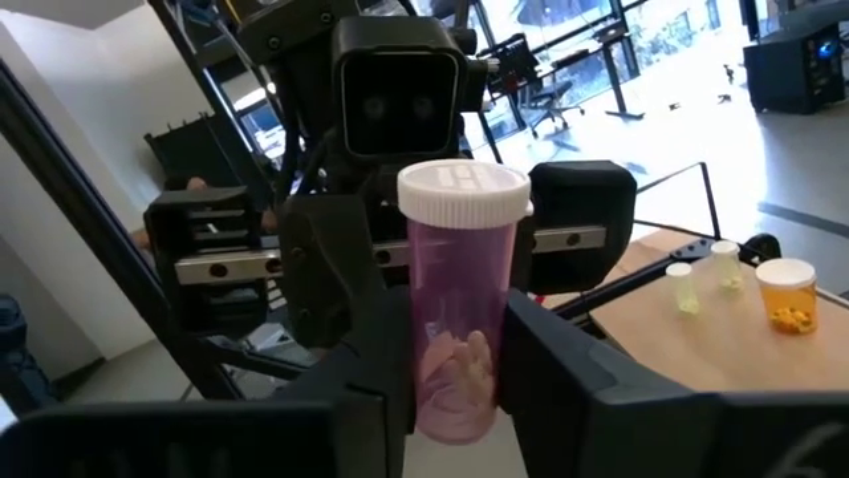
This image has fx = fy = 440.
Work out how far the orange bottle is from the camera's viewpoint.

The orange bottle is at a depth of 16.3 in.

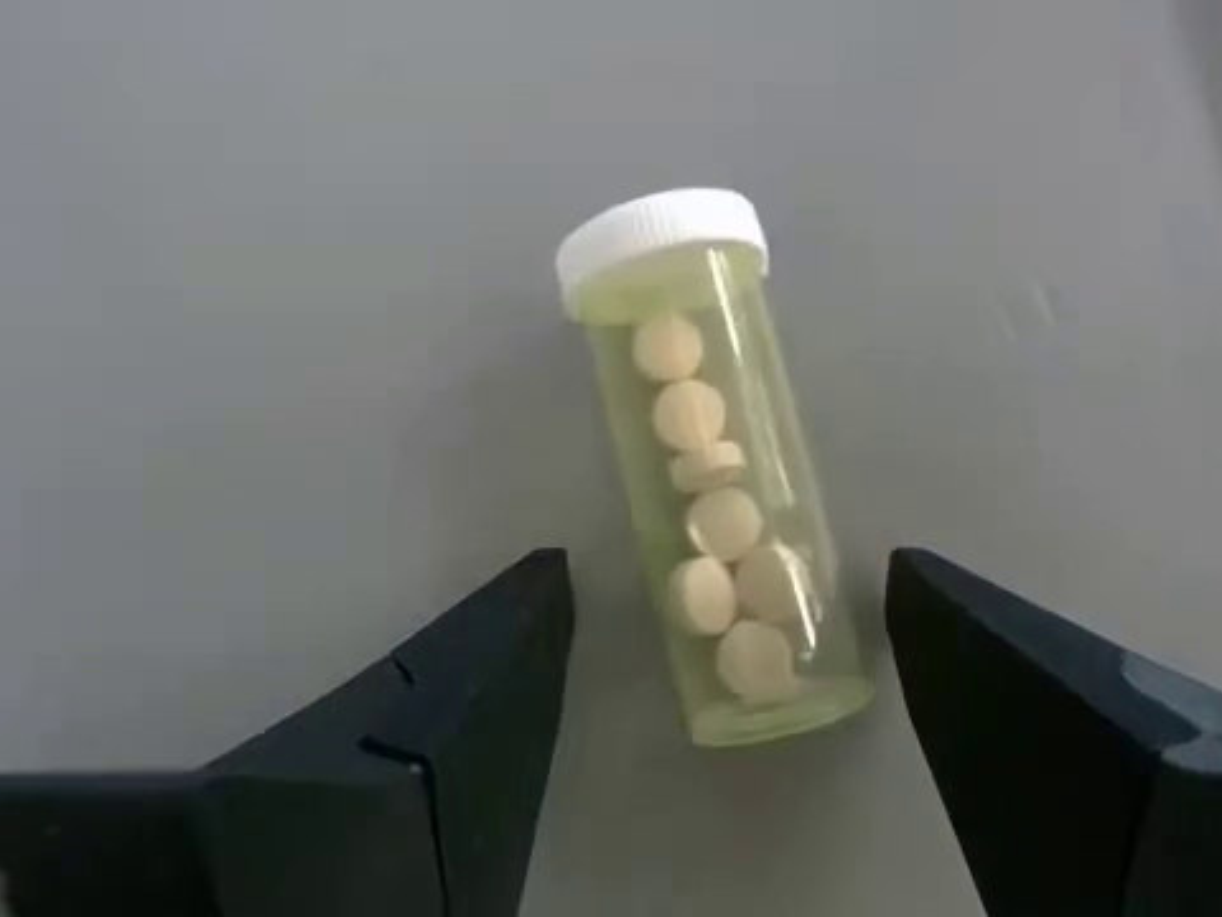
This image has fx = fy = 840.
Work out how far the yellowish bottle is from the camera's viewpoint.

The yellowish bottle is at a depth of 3.9 in.

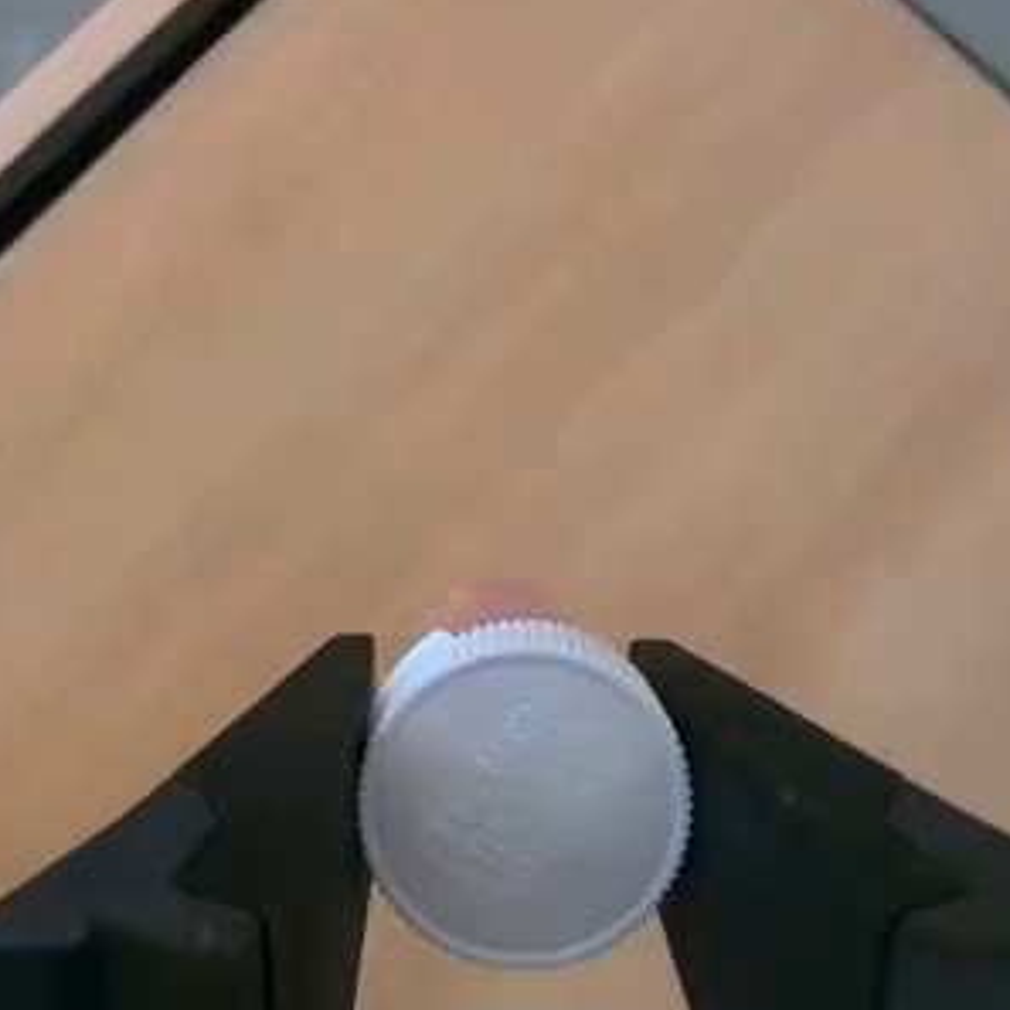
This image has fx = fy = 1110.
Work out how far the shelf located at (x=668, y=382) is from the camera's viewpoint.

The shelf is at a depth of 7.2 in.

